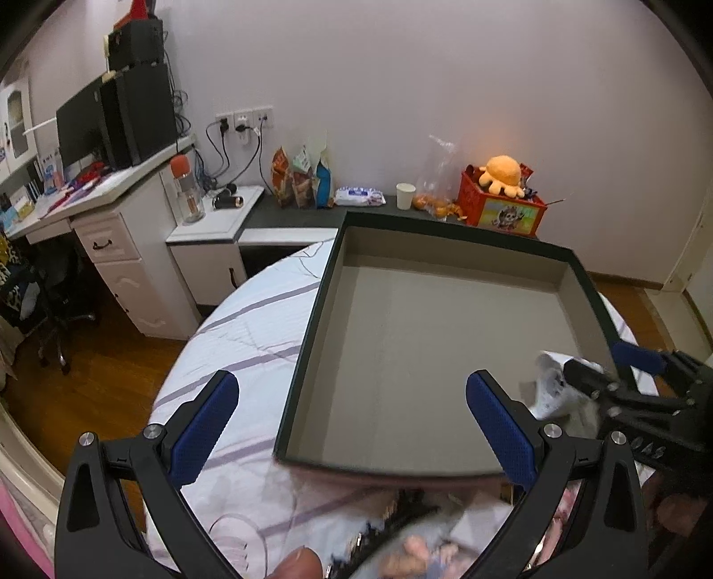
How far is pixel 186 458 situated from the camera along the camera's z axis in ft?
0.198

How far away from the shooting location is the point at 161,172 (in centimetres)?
74.9

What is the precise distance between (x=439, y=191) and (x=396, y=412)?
1.011m

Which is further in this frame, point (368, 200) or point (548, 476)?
point (368, 200)

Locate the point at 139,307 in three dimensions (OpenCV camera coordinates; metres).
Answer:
(-0.864, 0.057, 0.884)

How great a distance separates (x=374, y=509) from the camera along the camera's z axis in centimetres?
13.8

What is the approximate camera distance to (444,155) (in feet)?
2.802

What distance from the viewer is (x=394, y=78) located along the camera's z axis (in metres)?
0.763

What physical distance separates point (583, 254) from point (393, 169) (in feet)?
4.400

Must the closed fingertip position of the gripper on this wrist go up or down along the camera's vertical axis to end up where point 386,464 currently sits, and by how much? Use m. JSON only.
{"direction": "down", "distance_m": 0.081}

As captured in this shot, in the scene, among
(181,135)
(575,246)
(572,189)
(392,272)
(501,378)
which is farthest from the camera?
(575,246)

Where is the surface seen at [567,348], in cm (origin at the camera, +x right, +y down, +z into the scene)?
(23.0, 5.8, 22.0)

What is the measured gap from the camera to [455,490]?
140 millimetres

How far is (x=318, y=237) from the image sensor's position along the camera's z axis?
34.93 inches

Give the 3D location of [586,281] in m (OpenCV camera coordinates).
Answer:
(0.264, -0.013, 0.223)

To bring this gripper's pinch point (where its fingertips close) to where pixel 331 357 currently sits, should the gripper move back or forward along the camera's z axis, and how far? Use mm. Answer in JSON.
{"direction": "forward", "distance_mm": 89}

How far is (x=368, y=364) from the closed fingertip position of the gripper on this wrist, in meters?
0.090

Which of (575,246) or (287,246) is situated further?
(575,246)

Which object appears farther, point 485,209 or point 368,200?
point 368,200

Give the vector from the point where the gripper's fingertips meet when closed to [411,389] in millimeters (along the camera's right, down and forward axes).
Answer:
(48, 40, 70)

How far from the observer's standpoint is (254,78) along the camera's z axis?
760mm

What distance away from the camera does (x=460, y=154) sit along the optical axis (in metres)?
0.951

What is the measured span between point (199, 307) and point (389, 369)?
115.0cm

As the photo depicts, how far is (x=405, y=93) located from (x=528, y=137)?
561 millimetres

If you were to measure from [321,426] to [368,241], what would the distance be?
0.623 ft

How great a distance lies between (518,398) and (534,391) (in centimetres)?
2.1

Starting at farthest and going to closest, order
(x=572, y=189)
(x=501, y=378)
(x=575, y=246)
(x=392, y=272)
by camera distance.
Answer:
1. (x=575, y=246)
2. (x=572, y=189)
3. (x=392, y=272)
4. (x=501, y=378)
